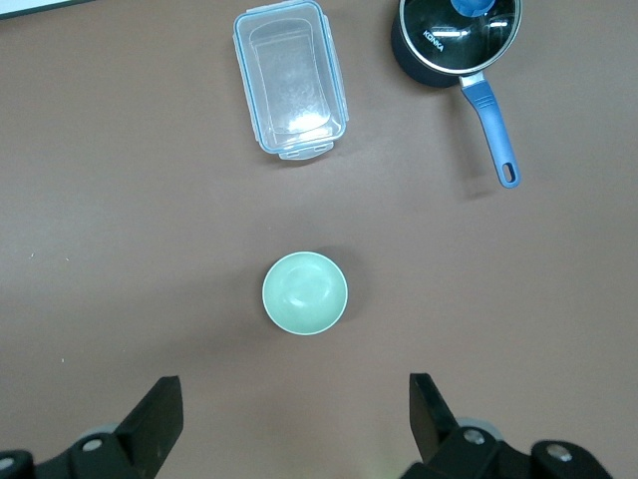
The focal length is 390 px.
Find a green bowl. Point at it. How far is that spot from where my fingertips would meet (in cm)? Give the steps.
Where the fingertips would meet: at (295, 381), depth ≈ 16.4 cm
Green bowl: at (305, 293), depth ≈ 64.3 cm
Ahead = object depth − fingertip depth = 64.3 − 16.4 = 47.9 cm
Right of the fingertips ≈ -1.5 cm
Down from the fingertips ≈ 2.8 cm
Straight-line distance = √(ahead² + right² + down²) = √(47.9² + (-1.5)² + 2.8²) = 48.0 cm
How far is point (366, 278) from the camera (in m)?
0.66
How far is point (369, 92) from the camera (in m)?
0.62
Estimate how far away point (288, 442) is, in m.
0.68
